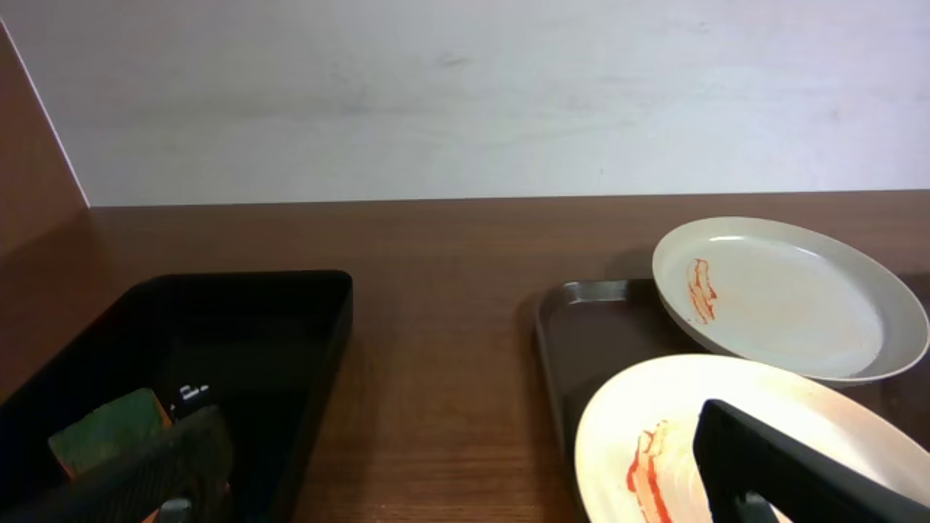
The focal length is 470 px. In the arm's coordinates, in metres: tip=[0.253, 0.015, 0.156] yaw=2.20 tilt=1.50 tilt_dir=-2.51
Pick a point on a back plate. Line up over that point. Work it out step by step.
Back plate: at (792, 299)
Where the gripper would land: below the picture
Gap right in the picture ≈ 0.269 m
Gap up in the picture ≈ 0.262 m
Picture right, in the arm's axes = (cos(yaw), sin(yaw)) = (cos(2.20), sin(2.20)) = (-0.589, 0.808)
Picture up, in the arm's axes = (-sin(yaw), cos(yaw)) = (-0.808, -0.589)
Move = gap right * picture right + gap up * picture up = 0.269 * (-0.589, 0.808) + 0.262 * (-0.808, -0.589) = (-0.370, 0.063) m
Goal = tip + move = (0.253, 0.015) + (-0.370, 0.063) = (-0.117, 0.078) m
Distance to move = sqrt((-0.370)^2 + 0.063^2) = 0.375 m
Lined up already (within 0.02 m)? 0.375 >= 0.02, so no
